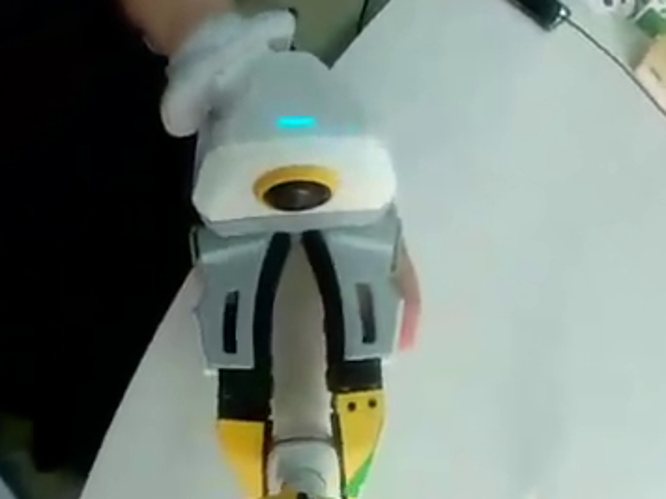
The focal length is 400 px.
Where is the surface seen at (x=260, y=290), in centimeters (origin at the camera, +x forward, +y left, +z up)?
(16.8, 3.1, -1.7)

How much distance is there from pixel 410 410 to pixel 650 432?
23.9cm

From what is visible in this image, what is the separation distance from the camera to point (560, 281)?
262 mm

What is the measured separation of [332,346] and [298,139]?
0.091 metres

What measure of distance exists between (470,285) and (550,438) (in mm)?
129

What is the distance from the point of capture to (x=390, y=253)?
17.4 cm

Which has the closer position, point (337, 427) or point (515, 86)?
point (337, 427)

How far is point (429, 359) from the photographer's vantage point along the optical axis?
238 millimetres

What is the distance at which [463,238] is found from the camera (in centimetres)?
26.2

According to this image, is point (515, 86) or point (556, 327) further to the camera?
point (515, 86)

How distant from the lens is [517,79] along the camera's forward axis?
0.310 metres

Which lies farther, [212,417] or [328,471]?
[212,417]

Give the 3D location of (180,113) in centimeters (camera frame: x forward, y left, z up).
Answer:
(12.4, 5.1, 4.8)

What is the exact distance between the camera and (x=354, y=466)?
14.8 centimetres

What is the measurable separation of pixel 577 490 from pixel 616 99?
0.383 m

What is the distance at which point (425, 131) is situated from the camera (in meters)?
0.282

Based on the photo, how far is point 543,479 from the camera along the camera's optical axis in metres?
0.222
